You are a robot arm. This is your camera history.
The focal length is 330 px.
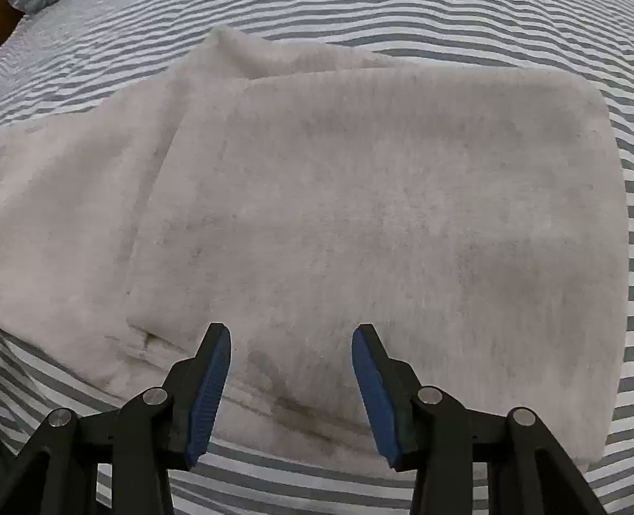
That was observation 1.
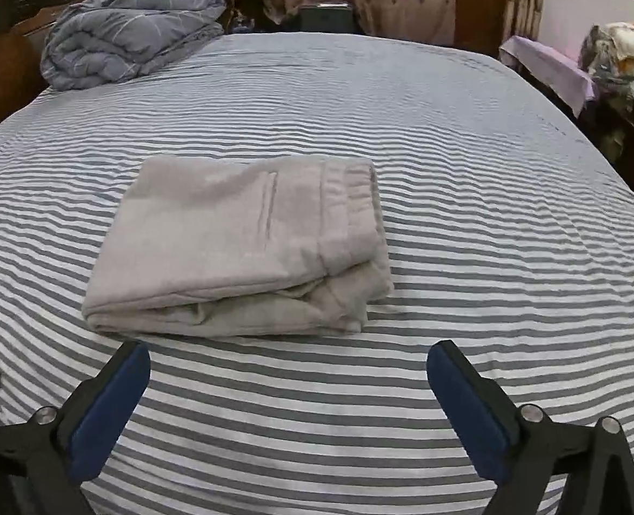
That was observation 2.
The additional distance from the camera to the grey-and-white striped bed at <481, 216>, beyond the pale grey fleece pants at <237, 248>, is 114 millimeters.
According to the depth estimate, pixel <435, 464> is 213 millimeters from the camera.
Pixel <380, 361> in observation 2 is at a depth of 269 millimeters.
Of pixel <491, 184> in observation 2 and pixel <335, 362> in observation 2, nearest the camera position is pixel <335, 362> in observation 2.
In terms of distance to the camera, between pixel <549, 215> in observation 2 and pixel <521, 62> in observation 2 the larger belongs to pixel <521, 62> in observation 2.
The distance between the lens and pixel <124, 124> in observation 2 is 565 millimeters.
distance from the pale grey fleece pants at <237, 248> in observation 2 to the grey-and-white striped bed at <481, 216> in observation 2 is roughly 311 millimeters
